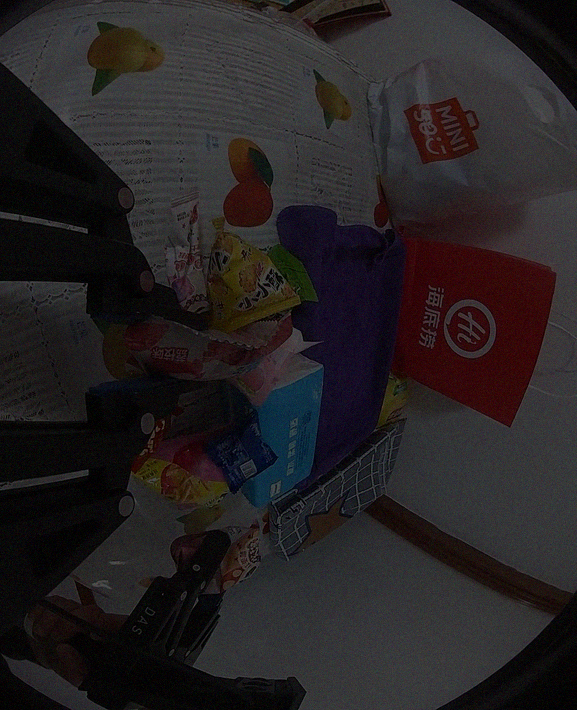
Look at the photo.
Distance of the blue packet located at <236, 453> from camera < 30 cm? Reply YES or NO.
YES.
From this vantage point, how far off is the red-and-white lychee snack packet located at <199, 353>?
9.3 cm.
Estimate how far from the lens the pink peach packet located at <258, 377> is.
20.7 cm.
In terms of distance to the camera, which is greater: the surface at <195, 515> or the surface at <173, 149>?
The surface at <195, 515>.
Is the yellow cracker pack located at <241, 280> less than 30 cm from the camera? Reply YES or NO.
YES.
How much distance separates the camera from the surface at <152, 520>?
23.9 cm.
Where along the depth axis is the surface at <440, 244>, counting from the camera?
31.3 cm.
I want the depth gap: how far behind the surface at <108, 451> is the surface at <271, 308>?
14.3 cm.
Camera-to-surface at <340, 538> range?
60.7 cm.
